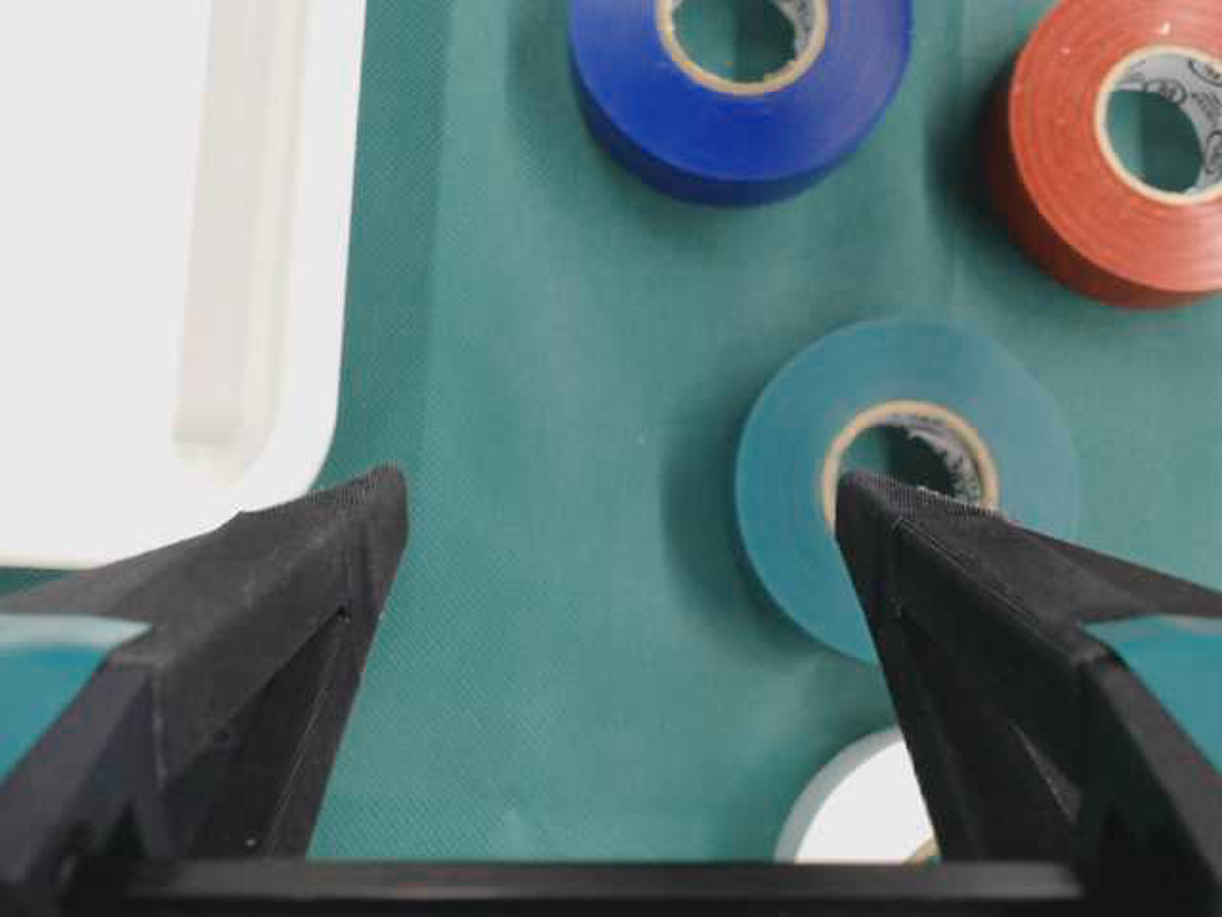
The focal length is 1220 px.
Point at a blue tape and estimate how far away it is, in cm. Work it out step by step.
Position in the image: (652, 117)
Edges: (581, 102), (892, 102)
Size in pixels = 892 - 581 = 311 px
Real size: about 6.7 cm
Distance = focal length * real size / size in pixels = 1220 * 6.7 / 311 = 26.3 cm
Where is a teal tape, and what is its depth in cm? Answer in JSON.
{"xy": [795, 476], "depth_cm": 25.1}
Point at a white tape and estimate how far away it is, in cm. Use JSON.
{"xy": [852, 820], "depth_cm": 24.2}
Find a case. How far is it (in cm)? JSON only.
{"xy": [153, 232], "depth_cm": 26.5}
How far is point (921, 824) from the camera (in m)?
0.242
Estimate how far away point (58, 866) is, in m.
0.077
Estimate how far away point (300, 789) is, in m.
0.129
